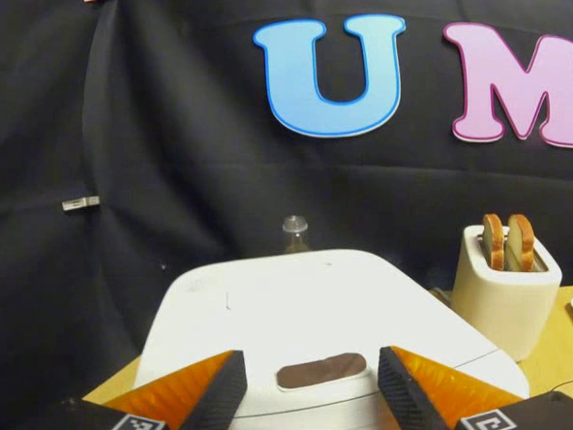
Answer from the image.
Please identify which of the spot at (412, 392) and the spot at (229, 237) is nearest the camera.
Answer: the spot at (412, 392)
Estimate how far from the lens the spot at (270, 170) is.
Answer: 65.5 cm
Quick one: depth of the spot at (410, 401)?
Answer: 8.9 cm
